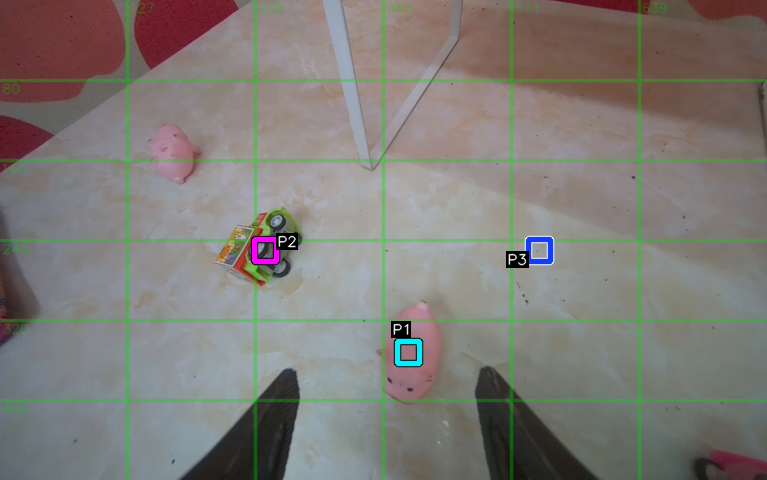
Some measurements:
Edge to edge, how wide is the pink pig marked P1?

Approximately 3.1 centimetres.

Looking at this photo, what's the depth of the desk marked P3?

It's about 18.8 centimetres away.

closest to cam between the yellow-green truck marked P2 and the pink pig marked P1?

I'd say the pink pig.

